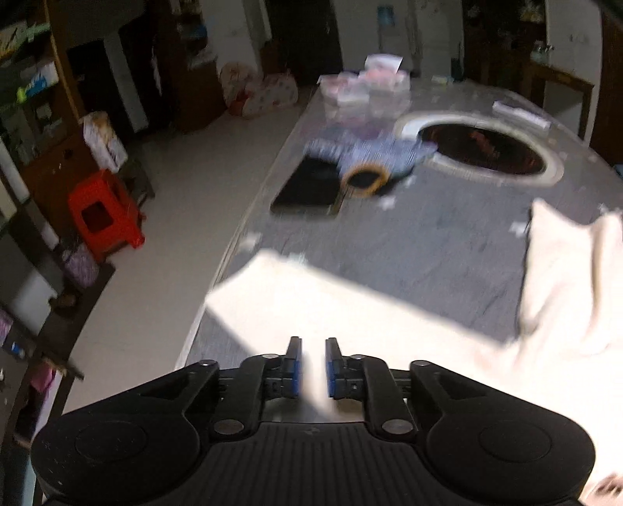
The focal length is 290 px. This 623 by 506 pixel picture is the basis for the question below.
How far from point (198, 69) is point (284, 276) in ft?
13.213

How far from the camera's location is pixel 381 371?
95 mm

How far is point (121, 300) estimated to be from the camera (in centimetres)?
128.2

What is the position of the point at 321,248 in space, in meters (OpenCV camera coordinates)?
(0.008, -0.024, 0.277)

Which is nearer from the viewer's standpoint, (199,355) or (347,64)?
(199,355)

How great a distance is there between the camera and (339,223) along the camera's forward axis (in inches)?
11.78

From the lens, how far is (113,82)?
9.392ft

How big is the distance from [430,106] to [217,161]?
6.855 feet

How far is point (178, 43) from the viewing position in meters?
2.400

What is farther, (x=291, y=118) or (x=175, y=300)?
(x=291, y=118)

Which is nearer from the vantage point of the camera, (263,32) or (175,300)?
(175,300)

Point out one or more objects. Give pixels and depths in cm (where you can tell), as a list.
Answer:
- dark round hotplate (483,150): 39.5 cm
- grey knitted glove (370,159)
- flat black slab (308,188): 34.1 cm
- table (428,241): 26.1 cm
- garment (312,307): 22.8 cm

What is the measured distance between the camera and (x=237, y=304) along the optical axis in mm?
242

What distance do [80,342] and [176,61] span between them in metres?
3.350

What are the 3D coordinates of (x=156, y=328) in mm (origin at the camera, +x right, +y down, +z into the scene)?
(-690, 241, 1128)

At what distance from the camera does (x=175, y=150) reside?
2.781m

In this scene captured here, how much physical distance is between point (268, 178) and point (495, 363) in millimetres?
361

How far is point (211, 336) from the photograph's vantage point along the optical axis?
225mm
